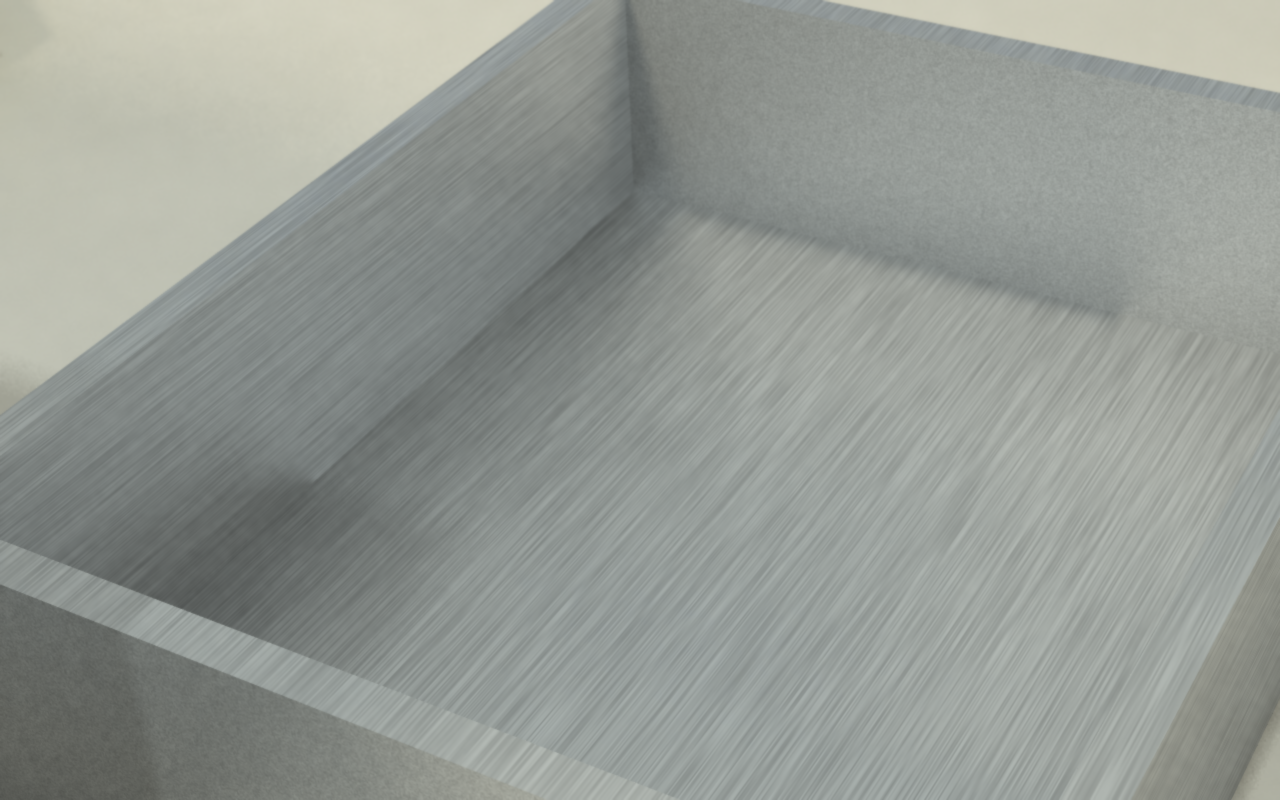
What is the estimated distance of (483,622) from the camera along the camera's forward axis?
0.382 m

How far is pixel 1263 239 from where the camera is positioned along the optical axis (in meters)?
0.428

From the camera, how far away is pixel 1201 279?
44.0 cm

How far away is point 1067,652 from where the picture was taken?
1.216ft

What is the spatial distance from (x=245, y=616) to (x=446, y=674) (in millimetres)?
40

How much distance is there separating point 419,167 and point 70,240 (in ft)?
0.385

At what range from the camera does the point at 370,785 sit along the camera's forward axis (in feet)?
0.960

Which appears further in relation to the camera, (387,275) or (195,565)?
(387,275)

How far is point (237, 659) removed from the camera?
0.978 feet

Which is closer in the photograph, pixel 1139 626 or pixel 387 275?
pixel 1139 626

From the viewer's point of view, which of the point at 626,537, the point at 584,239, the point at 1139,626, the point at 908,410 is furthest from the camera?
the point at 584,239

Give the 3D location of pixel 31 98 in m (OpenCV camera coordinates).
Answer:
(-0.154, -0.076, 0.558)

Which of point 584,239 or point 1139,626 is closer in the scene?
point 1139,626

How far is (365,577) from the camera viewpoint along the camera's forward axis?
394 mm

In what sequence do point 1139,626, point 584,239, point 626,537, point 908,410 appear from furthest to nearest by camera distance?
point 584,239, point 908,410, point 626,537, point 1139,626

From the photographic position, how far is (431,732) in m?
0.285

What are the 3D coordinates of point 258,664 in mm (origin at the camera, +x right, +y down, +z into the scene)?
(-51, 36, 297)

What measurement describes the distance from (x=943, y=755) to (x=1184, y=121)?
14.3cm

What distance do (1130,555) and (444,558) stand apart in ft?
0.400

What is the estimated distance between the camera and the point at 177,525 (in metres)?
0.383

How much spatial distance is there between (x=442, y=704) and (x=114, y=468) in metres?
0.066

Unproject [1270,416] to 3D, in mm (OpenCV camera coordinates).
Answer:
(121, 3, 423)

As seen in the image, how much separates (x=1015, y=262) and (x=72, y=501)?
204 mm
